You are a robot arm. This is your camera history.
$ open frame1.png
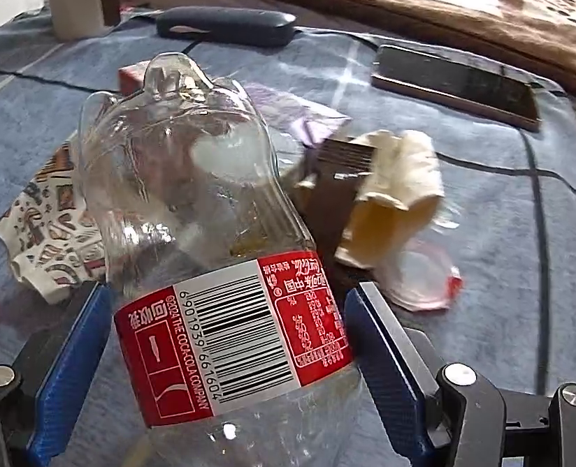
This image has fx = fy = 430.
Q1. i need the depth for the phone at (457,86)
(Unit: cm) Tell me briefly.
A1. Depth: 34.4 cm.

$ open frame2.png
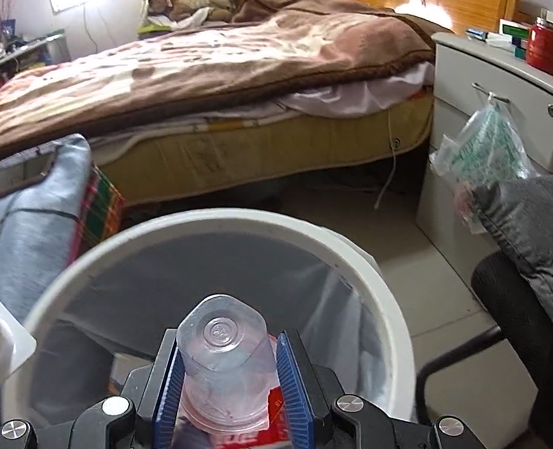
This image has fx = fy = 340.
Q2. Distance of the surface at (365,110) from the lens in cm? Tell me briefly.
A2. About 76.5 cm.

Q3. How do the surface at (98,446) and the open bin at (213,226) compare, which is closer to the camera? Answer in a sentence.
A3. That's the surface at (98,446).

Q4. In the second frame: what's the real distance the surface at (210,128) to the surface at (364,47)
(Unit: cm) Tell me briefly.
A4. Approximately 47.7 cm.

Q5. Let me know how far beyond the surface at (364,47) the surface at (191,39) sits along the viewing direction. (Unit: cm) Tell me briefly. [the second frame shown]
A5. Close to 66.9 cm.

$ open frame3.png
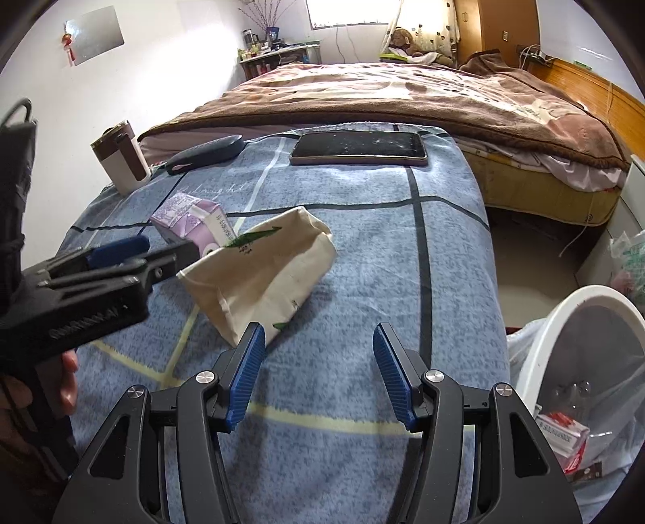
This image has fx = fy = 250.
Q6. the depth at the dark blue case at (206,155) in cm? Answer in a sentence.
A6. That's 31.6 cm.

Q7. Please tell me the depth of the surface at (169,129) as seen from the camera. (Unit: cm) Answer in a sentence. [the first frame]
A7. I'd estimate 11.3 cm.

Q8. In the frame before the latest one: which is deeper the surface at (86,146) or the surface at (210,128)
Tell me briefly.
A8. The surface at (210,128), I'd say.

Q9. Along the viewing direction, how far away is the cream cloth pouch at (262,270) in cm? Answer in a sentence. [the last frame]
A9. Its depth is about 14.4 cm.

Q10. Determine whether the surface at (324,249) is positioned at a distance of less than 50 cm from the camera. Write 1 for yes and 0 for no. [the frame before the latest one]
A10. 1

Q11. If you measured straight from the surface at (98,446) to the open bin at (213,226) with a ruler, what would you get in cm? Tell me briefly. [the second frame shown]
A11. 20.8 cm

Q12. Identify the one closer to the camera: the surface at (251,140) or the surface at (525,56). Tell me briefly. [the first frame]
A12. The surface at (251,140), it seems.

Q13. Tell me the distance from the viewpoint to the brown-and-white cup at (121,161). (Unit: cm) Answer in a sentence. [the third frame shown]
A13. It's about 29.2 cm away.

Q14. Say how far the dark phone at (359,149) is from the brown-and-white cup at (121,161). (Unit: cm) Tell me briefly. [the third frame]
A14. Roughly 37.8 cm in a straight line.

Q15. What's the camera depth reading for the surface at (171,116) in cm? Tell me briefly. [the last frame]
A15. 127.9 cm, roughly.

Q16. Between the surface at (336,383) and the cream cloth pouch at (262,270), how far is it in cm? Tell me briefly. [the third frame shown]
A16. Around 7.6 cm.

